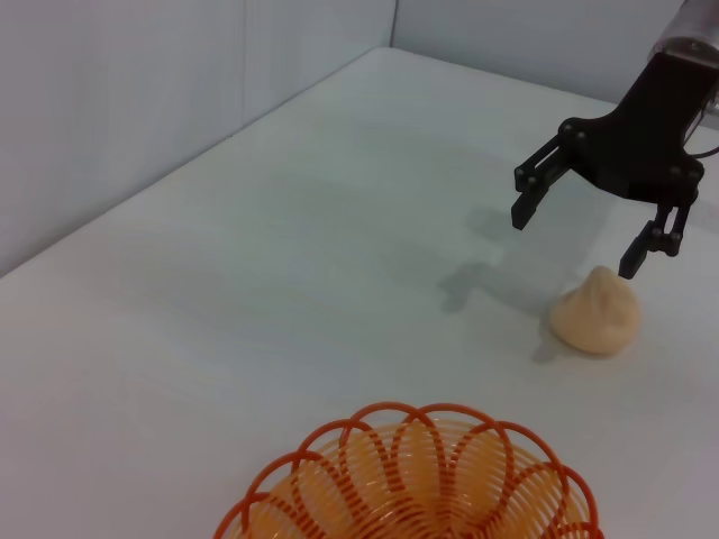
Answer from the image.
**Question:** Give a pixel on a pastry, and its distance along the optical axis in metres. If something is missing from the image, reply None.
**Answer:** (595,313), 0.456 m

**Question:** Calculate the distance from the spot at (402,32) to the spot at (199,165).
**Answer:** Roughly 0.469 m.

